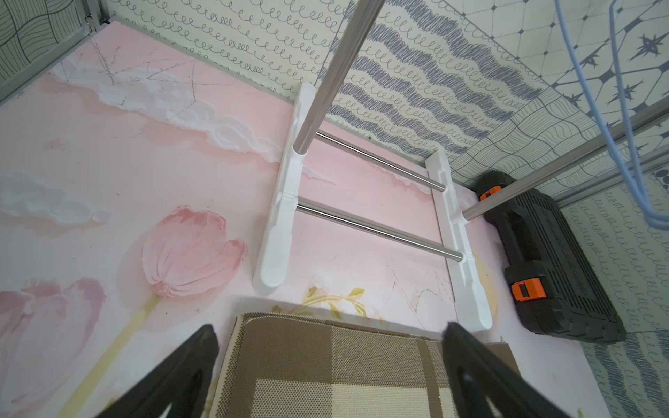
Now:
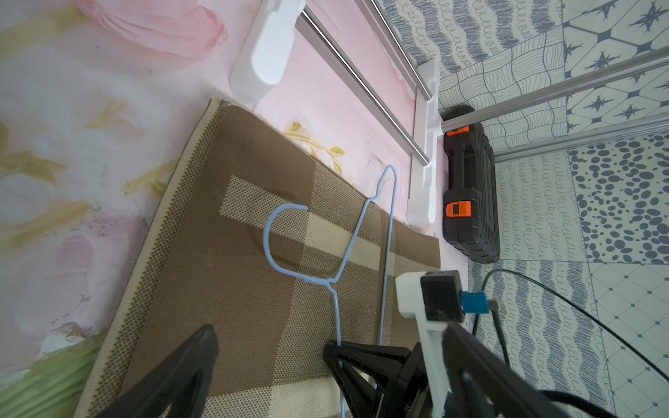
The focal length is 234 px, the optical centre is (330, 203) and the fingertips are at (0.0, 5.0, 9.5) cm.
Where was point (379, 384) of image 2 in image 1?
out of view
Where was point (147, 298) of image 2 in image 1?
out of view
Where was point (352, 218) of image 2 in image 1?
[381, 369]
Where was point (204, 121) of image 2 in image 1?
[233, 337]
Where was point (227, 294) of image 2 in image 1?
out of view
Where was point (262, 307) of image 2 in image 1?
out of view
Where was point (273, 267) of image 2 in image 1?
out of view
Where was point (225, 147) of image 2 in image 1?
[249, 356]
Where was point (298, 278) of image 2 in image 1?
out of view
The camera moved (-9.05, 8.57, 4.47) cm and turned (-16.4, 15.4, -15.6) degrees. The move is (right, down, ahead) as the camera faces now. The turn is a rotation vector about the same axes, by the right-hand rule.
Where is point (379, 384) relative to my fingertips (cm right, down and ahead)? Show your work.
Match in image 1: out of view, so can't triangulate
Estimated depth ≈ 18.9 cm
Right of the camera ≈ 4.0 cm
Down from the camera ≈ 13.7 cm
From the fingertips = (right, down, depth) − fingertips = (4.0, 13.7, 18.9) − (0.0, 5.0, 9.5) = (4.0, 8.7, 9.4) cm
Between the fingers? no
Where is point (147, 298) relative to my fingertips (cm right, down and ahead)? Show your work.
Match in image 1: out of view, so can't triangulate
Estimated depth ≈ 15.3 cm
Right of the camera ≈ -11.9 cm
Down from the camera ≈ 5.8 cm
From the fingertips = (right, down, depth) − fingertips = (-11.9, 5.8, 15.3) − (0.0, 5.0, 9.5) = (-11.9, 0.8, 5.8) cm
Between the fingers? no
